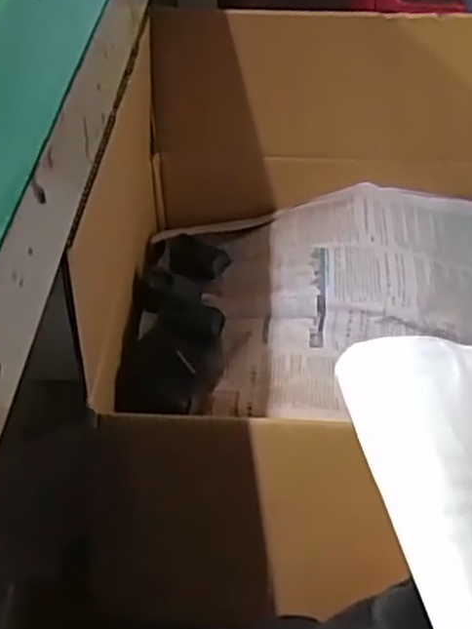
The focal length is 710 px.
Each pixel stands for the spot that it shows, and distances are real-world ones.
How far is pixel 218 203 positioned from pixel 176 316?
7.57 inches

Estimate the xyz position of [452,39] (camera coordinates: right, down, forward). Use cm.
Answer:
(21.6, -27.2, 67.4)

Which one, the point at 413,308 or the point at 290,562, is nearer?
the point at 290,562

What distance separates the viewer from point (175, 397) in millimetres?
707

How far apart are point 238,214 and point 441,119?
0.882 ft

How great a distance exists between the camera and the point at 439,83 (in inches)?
28.12

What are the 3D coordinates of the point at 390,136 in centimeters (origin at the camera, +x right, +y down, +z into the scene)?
(17.4, -20.0, 77.4)

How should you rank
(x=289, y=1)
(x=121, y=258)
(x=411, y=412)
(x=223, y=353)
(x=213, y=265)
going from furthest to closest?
(x=289, y=1) > (x=121, y=258) > (x=213, y=265) > (x=223, y=353) > (x=411, y=412)

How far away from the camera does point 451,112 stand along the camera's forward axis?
2.430 ft

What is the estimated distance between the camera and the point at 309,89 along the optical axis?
2.414ft

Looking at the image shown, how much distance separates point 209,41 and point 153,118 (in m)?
0.119

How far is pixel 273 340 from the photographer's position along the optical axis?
0.719 metres

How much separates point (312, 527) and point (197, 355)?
21.8cm

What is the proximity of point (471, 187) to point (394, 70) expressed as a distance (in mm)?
188

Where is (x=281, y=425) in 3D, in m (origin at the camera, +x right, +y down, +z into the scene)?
(0.037, 0.088, 0.576)

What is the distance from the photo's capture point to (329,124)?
77.0 centimetres

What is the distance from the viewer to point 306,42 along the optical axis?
693mm

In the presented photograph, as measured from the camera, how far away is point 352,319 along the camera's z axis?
72.8 centimetres

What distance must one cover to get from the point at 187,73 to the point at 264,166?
0.148 m

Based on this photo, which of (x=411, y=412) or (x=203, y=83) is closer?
(x=411, y=412)

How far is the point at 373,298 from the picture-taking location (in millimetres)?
741

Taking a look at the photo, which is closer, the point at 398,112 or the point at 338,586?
the point at 338,586

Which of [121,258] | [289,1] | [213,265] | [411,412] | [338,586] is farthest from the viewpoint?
[289,1]
